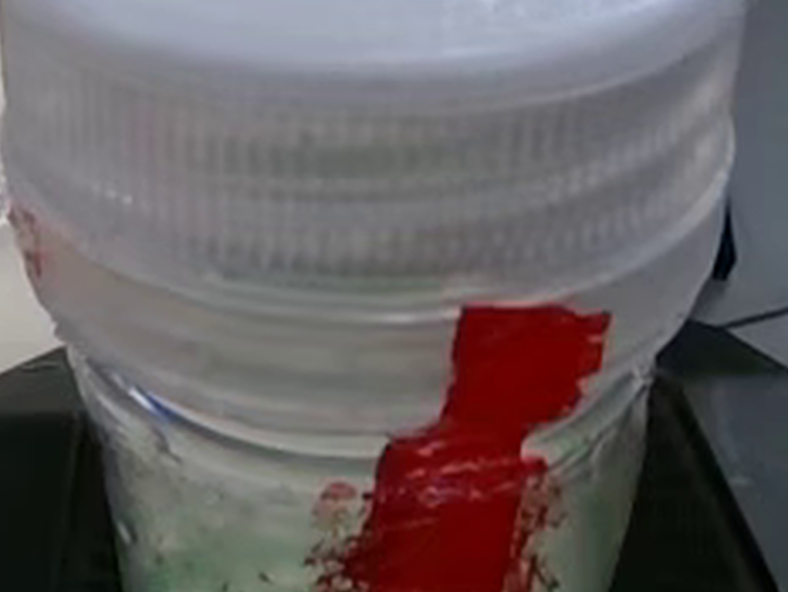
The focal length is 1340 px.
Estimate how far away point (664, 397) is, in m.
0.074
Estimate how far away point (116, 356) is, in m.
0.066
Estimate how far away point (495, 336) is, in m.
0.060
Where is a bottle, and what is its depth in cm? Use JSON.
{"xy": [370, 133], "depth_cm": 5.5}
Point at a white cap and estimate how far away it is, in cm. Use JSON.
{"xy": [346, 55], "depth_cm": 5.5}
